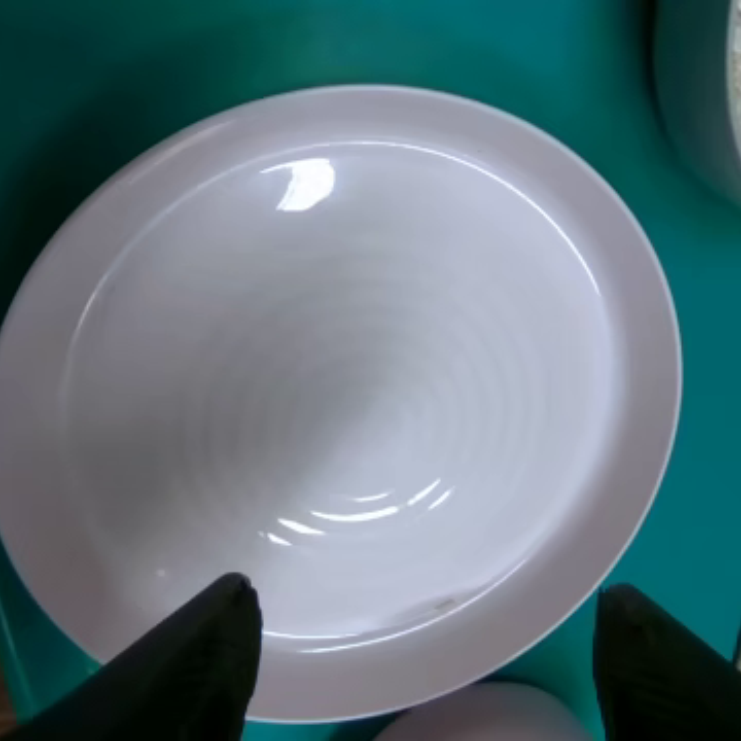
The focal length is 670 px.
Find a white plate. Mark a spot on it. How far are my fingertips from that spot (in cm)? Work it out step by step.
Where the fingertips would meet: pixel (423, 609), depth ~ 9.5 cm
White plate: pixel (334, 390), depth ~ 18.9 cm
Ahead = object depth - fingertip depth = 18.9 - 9.5 = 9.4 cm
Right of the fingertips ~ -2.6 cm
Down from the fingertips ~ -2.9 cm
Distance = sqrt(ahead**2 + right**2 + down**2) = sqrt(9.4**2 + (-2.6)**2 + (-2.9)**2) = 10.2 cm
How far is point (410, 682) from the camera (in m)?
0.216
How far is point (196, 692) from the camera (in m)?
0.072
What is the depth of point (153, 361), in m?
0.171
